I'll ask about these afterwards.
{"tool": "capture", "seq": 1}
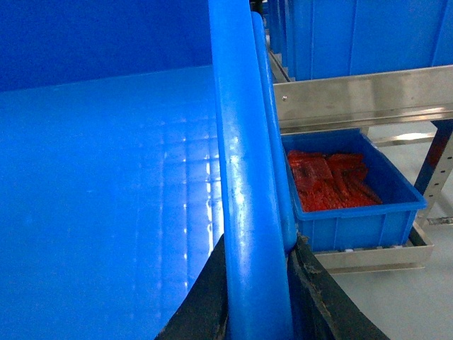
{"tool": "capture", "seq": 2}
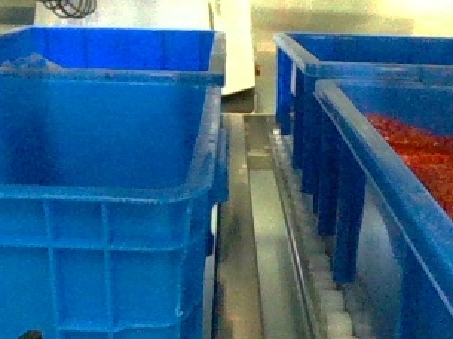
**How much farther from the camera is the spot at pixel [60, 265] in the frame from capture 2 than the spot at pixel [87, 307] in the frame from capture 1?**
0.079 m.

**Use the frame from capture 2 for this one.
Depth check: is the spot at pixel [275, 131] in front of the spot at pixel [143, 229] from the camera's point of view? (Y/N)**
N.

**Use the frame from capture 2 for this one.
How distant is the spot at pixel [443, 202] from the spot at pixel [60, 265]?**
0.326 m.

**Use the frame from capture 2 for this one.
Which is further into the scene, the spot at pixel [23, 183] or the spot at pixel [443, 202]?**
The spot at pixel [23, 183].

